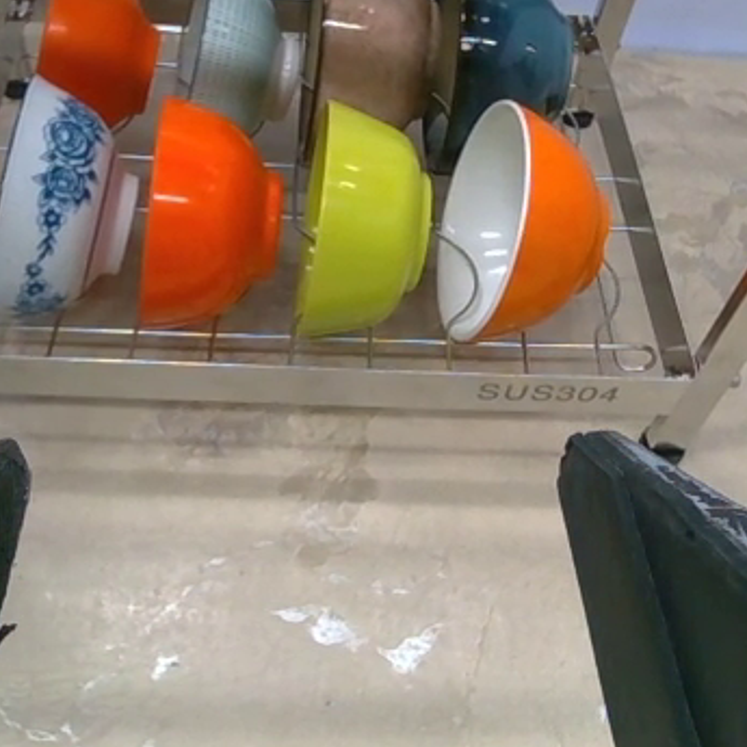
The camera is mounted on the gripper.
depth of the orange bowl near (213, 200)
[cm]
40.3 cm

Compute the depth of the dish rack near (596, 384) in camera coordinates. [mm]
420 mm

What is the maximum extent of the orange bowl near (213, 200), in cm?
9.2 cm

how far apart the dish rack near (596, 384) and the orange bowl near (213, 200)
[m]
0.189 m

